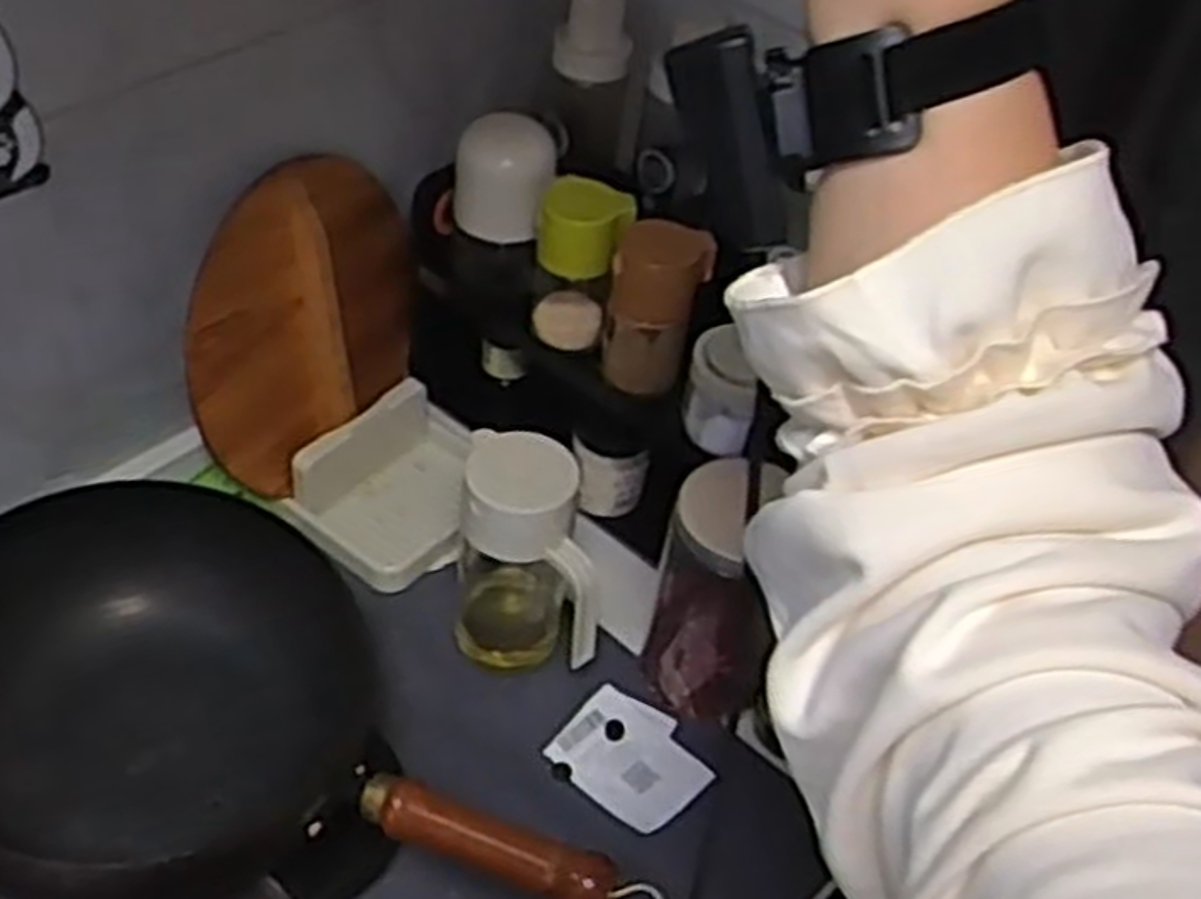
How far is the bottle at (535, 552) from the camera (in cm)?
89.5
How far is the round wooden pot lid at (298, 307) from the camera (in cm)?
97.7
